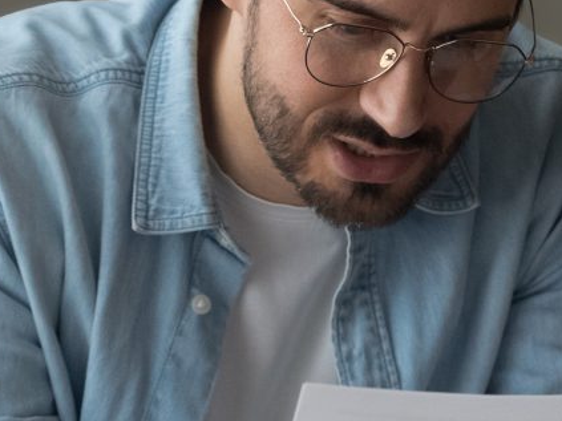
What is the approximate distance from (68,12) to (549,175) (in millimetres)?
481

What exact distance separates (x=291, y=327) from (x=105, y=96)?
10.7 inches

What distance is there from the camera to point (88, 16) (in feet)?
4.99

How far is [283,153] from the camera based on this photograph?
54.4 inches

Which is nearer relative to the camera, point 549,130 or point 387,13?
point 387,13

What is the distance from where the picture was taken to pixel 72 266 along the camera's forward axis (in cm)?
136

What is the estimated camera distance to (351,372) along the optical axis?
1.47 metres

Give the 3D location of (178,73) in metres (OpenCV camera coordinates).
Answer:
(-0.09, -0.12, 1.45)

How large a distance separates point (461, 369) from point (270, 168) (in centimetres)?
27

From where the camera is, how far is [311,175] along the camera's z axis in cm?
137

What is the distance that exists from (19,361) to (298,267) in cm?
29

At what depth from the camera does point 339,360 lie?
1471 mm

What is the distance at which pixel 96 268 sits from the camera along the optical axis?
1.39m

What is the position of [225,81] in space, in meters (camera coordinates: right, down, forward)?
(-0.05, -0.12, 1.49)

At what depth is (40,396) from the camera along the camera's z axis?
135 centimetres

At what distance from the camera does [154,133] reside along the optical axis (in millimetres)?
1426

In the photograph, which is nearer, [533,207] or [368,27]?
[368,27]

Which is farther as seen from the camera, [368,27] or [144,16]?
[144,16]

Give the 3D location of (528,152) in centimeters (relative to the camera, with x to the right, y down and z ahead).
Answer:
(24, -6, 152)

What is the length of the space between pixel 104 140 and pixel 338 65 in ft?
0.74
